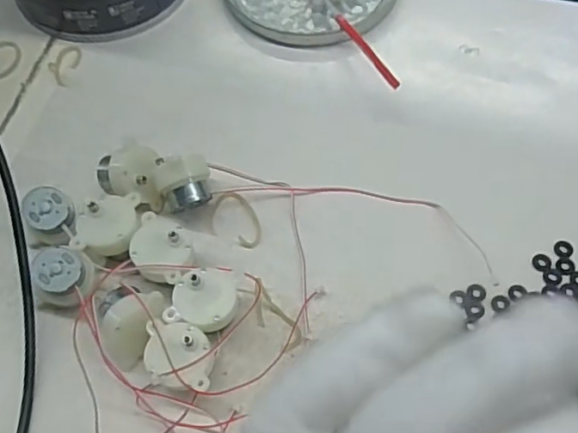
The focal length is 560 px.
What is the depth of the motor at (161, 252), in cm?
30.4
